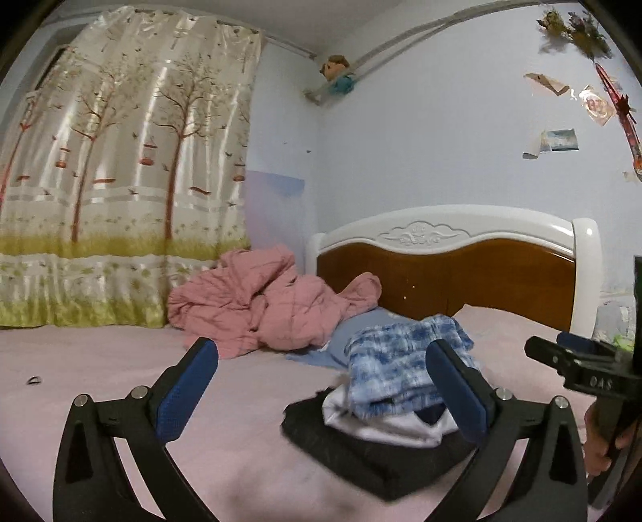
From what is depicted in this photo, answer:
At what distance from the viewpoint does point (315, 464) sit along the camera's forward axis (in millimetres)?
303

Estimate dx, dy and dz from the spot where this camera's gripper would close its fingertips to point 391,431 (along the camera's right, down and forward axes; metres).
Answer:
(0.100, 0.196, 0.150)

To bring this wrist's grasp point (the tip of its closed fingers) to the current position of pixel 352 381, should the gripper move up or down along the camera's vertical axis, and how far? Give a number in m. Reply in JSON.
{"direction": "down", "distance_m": 0.114}

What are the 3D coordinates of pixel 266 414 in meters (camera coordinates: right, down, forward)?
(-0.113, 0.310, 0.446)

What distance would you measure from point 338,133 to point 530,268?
1291mm

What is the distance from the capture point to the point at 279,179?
1.37 meters

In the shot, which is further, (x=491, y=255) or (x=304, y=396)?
(x=491, y=255)

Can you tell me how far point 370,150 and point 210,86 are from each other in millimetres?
1009

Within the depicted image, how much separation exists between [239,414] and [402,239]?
0.88 m

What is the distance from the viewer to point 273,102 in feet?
4.31

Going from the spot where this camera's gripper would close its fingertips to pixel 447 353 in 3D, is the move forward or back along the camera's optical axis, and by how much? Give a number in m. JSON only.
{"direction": "back", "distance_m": 0.040}

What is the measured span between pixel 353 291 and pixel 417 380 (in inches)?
27.84

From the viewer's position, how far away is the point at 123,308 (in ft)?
2.73

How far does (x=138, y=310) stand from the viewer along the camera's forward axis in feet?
2.84

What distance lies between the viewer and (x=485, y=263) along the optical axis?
2.326 ft

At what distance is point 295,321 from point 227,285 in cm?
33.9

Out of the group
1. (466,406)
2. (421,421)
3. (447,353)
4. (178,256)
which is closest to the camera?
(466,406)

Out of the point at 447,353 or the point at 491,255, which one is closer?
the point at 447,353

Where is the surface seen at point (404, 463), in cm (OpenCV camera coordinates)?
(10.5, 24.3, 22.2)

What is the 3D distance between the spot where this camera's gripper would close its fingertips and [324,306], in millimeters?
706

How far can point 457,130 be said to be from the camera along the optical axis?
799 mm

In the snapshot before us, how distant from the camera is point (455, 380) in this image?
3.08 inches

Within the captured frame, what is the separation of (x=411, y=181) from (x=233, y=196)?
871mm

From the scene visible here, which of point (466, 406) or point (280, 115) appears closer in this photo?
point (466, 406)

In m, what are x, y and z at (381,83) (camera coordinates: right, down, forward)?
(0.353, -1.052, 1.088)

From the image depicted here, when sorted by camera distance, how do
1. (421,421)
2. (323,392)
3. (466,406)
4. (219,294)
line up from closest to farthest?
1. (466,406)
2. (421,421)
3. (323,392)
4. (219,294)

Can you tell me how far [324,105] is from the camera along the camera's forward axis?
58.59 inches
